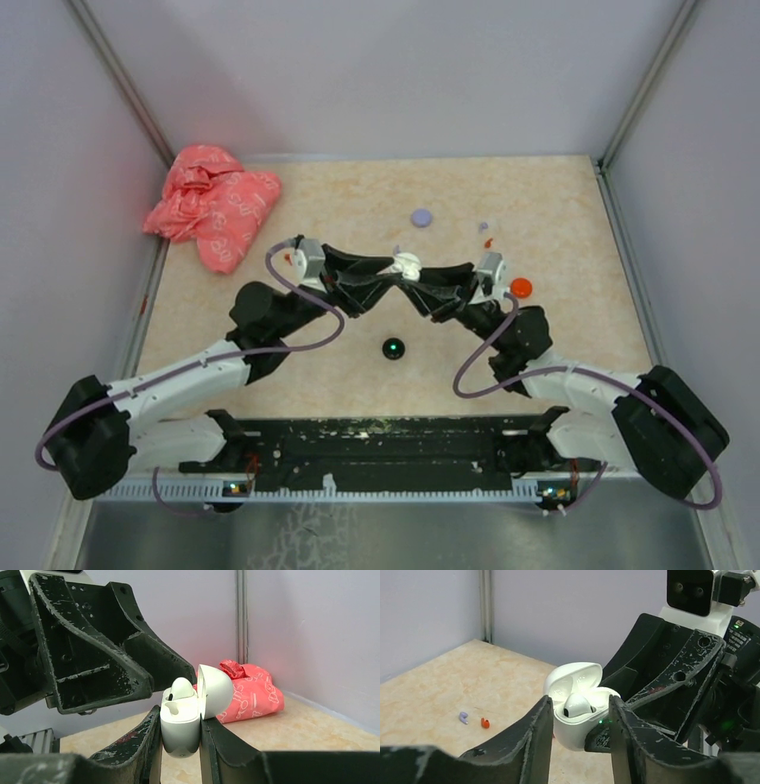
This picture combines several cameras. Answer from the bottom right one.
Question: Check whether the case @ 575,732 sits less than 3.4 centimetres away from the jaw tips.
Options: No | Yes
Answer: Yes

